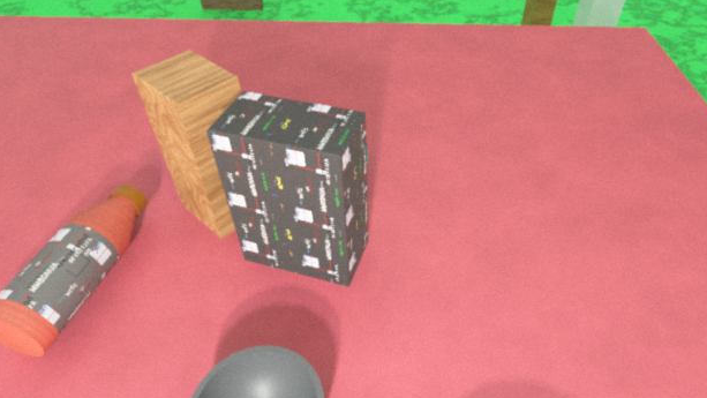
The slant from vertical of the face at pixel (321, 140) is 90°.
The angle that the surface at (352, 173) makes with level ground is 90°.
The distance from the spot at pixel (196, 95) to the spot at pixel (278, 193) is 9.4 cm.
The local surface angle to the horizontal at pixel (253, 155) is 90°.
